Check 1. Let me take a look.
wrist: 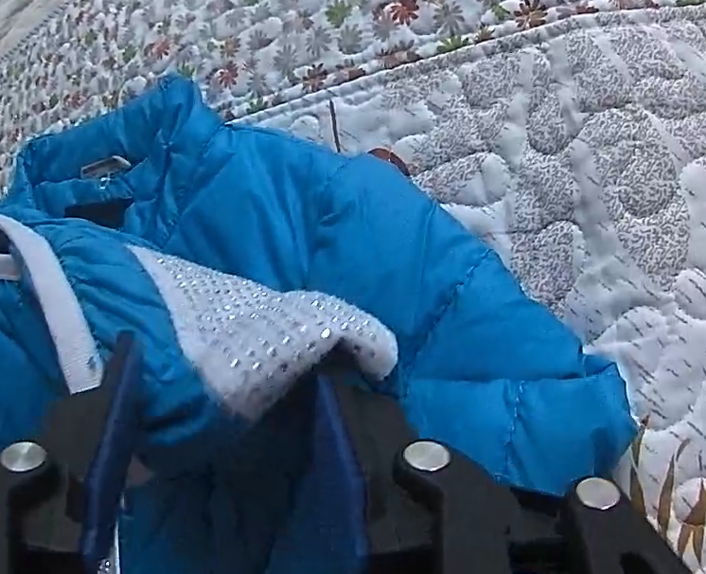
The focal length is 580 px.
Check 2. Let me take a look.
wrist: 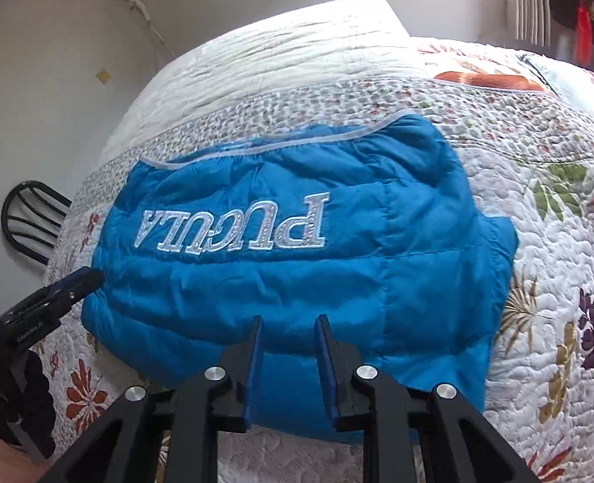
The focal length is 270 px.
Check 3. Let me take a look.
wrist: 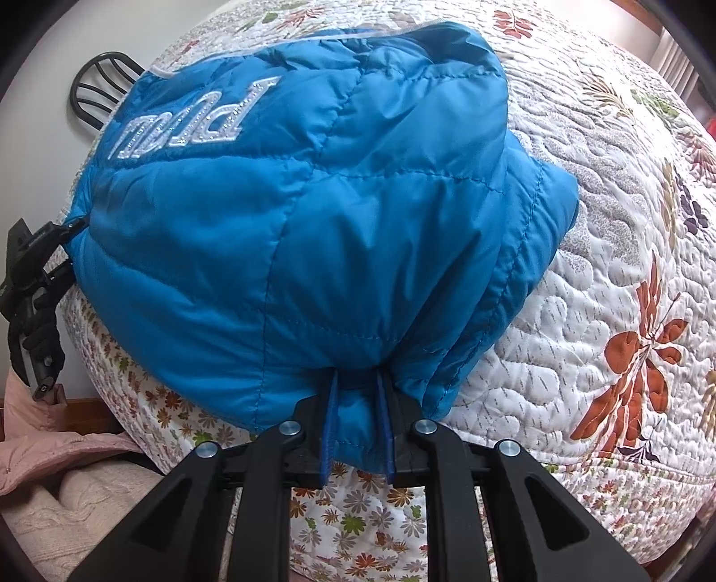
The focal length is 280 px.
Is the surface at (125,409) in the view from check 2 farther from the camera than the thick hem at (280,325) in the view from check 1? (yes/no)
no
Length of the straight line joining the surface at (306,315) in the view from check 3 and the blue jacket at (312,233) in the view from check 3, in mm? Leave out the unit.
28
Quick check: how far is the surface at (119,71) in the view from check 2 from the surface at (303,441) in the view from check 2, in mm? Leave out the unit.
2067
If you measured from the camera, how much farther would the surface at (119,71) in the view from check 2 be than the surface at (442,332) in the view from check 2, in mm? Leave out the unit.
1071
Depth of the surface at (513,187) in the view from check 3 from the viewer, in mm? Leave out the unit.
81
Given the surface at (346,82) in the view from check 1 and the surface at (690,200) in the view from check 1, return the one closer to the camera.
surface at (690,200) in the view from check 1
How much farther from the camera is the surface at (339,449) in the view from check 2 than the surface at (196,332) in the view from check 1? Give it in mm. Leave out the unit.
46
